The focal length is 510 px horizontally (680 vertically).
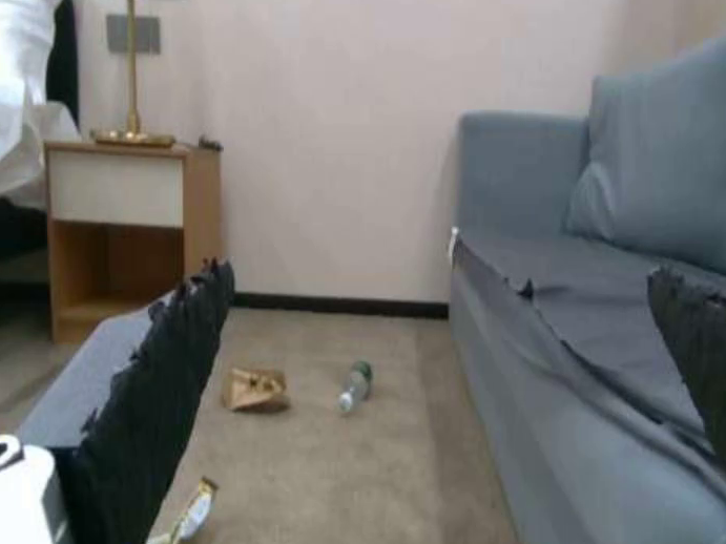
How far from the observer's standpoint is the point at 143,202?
1.477 m

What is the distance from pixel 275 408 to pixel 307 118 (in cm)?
88.2

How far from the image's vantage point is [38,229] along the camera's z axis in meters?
1.599

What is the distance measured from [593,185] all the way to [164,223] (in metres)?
1.273

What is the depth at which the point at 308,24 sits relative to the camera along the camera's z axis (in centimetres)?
179.3

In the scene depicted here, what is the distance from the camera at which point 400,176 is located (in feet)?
6.059

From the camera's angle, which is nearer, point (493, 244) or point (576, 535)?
point (576, 535)

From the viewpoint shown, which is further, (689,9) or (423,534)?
(689,9)

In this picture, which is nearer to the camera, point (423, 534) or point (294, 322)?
point (423, 534)

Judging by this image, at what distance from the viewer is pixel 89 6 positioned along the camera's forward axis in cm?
178.9

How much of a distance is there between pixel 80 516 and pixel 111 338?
0.027 meters

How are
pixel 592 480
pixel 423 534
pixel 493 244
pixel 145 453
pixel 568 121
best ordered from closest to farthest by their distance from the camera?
pixel 145 453 → pixel 592 480 → pixel 423 534 → pixel 493 244 → pixel 568 121

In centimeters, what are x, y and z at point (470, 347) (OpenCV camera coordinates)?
(26.9, 14.1, 125.1)

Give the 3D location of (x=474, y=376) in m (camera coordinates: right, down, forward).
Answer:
(0.265, 0.186, 1.181)

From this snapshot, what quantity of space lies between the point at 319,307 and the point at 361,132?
1.650 ft

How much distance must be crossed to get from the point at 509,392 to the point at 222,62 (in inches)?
55.30

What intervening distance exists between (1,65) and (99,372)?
1.792 metres

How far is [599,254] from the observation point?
3.972 ft

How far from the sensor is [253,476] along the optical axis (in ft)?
3.274

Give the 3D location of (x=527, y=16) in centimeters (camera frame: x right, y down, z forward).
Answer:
(58.3, -67.5, 175.7)

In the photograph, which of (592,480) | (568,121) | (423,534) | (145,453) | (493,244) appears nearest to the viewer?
(145,453)

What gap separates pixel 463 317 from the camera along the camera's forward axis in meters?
1.332

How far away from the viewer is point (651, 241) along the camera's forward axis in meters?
1.272
